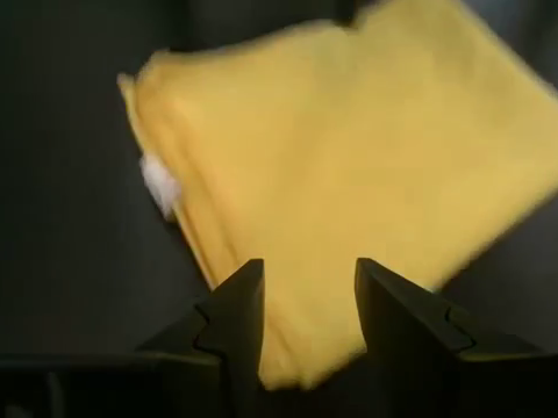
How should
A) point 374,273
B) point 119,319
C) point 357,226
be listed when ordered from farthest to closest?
point 357,226 → point 119,319 → point 374,273

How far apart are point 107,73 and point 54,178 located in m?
0.069

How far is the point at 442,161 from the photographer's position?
0.633 ft

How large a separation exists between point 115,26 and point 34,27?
0.043m

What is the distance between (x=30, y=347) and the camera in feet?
0.436

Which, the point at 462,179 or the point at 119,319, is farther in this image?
the point at 462,179

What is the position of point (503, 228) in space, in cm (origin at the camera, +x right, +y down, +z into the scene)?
(11.0, 0.9, 18.4)

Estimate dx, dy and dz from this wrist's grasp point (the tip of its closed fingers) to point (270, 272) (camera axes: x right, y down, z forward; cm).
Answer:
(-1.3, 0.5, 4.3)

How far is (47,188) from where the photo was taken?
6.44 inches

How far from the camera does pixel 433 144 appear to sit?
0.197m

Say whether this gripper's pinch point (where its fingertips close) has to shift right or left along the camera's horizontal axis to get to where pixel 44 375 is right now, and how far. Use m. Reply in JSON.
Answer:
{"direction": "left", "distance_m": 0.032}

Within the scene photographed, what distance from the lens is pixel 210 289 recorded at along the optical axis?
151mm

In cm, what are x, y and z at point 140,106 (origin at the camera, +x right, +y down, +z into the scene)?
(-6.8, -5.1, 18.5)

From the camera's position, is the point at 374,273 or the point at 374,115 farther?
the point at 374,115

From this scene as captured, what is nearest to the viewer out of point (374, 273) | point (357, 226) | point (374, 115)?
point (374, 273)

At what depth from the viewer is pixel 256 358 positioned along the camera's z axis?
88 mm

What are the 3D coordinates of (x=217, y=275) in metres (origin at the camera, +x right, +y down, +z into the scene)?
(-0.024, 0.027, 0.149)

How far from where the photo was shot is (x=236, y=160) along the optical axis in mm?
172

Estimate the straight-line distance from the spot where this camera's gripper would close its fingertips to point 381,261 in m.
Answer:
0.064

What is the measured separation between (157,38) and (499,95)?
7.97 inches

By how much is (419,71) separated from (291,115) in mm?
88

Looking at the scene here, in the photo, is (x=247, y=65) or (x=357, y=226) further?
(x=247, y=65)

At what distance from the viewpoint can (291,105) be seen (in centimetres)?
19.3

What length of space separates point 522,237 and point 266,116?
0.463 ft

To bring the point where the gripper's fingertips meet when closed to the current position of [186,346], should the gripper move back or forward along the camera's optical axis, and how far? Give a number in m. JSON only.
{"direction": "back", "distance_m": 0.051}

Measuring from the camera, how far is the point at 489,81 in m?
0.224

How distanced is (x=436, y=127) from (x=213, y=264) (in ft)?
0.458
